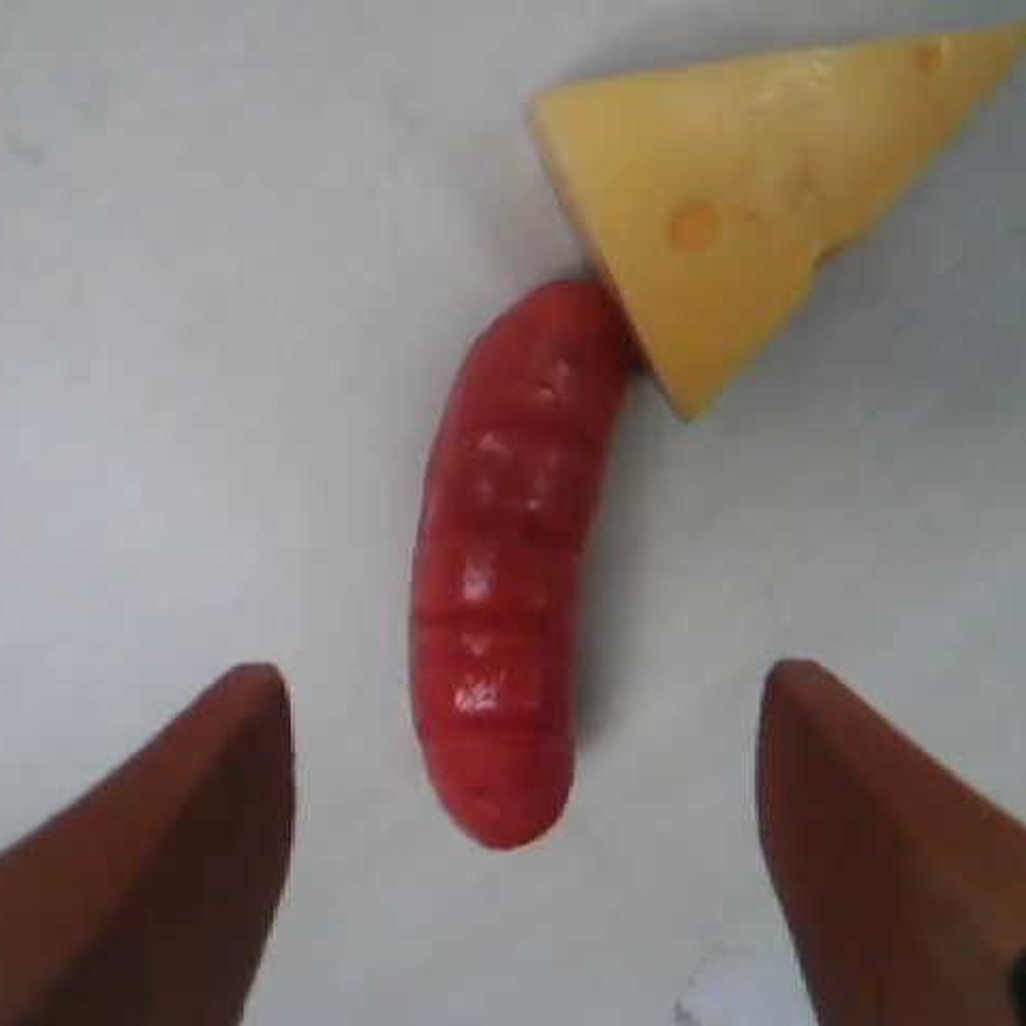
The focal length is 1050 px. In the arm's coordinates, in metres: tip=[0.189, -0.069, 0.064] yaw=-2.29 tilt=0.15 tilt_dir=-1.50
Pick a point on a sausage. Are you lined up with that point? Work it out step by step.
Sausage: pixel (507, 578)
Spot straight below the gripper: (493, 604)
Offset right in the image ≈ 0.003 m
Offset up in the image ≈ 0.004 m
Image right, in the arm's axes = (cos(yaw), sin(yaw)) = (cos(-2.29), sin(-2.29)) = (-0.659, -0.752)
Image up, in the arm's axes = (-sin(yaw), cos(yaw)) = (0.752, -0.659)
Move = offset right × image right + offset up × image up = 0.003 × (-0.659, -0.752) + 0.004 × (0.752, -0.659) = (0.001, -0.005) m
New position = tip + move = (0.189, -0.069) + (0.001, -0.005) = (0.190, -0.074) m
Distance to move = √(0.001² + (-0.005)²) = 0.005 m
Lined up (within 0.02 m)? 0.005 < 0.02, so yes
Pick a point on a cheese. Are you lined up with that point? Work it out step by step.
Cheese: pixel (751, 193)
Spot straight below the gripper: (493, 604)
Offset right in the image ≈ 0.037 m
Offset up in the image ≈ 0.061 m
Image right, in the arm's axes = (cos(yaw), sin(yaw)) = (cos(-2.29), sin(-2.29)) = (-0.659, -0.752)
Image up, in the arm's axes = (-sin(yaw), cos(yaw)) = (0.752, -0.659)
Move = offset right × image right + offset up × image up = 0.037 × (-0.659, -0.752) + 0.061 × (0.752, -0.659) = (0.021, -0.068) m
New position = tip + move = (0.189, -0.069) + (0.021, -0.068) = (0.210, -0.137) m
Distance to move = √(0.021² + (-0.068)²) = 0.071 m
Lined up (within 0.02 m)? 0.071 ≥ 0.02, so no
